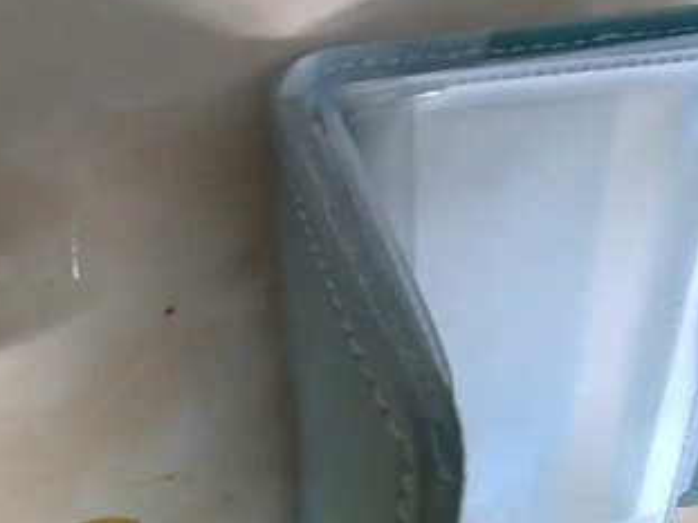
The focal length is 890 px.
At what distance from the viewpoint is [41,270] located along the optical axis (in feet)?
0.35

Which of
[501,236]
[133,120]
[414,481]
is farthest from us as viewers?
[501,236]

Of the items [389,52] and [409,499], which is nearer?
[409,499]

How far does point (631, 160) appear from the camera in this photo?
0.13 m

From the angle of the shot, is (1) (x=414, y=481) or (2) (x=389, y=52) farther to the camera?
(2) (x=389, y=52)

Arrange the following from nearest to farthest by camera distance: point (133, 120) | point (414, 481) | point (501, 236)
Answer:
point (414, 481) < point (133, 120) < point (501, 236)

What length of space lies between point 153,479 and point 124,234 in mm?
42

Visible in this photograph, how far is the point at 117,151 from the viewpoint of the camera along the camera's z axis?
4.14 inches

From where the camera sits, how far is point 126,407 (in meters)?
0.12

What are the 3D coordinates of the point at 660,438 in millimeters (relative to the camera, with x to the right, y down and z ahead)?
(54, 31, 159)

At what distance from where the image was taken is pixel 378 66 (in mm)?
115

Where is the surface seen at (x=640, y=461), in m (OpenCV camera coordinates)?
(0.051, 0.035, 0.160)

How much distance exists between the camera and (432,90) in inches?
4.43

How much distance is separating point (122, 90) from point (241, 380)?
51 millimetres

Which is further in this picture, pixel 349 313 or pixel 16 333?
pixel 16 333

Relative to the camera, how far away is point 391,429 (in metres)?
0.07

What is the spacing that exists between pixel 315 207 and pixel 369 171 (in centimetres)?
2.4

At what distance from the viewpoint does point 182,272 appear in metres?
0.12

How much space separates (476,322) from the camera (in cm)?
13.2

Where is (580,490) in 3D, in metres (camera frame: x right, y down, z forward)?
(0.040, 0.040, 0.159)

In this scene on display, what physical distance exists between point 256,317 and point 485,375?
1.43 inches

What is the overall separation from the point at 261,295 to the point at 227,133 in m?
0.03
